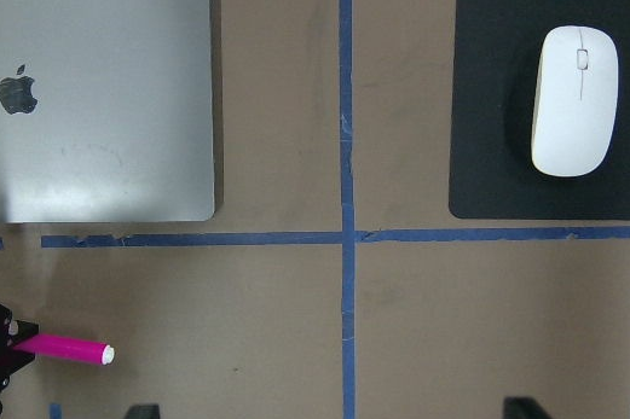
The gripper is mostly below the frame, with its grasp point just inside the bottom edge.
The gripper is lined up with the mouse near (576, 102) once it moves 19.8cm to the right and 10.9cm up.
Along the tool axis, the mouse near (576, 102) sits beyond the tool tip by 26.3cm.
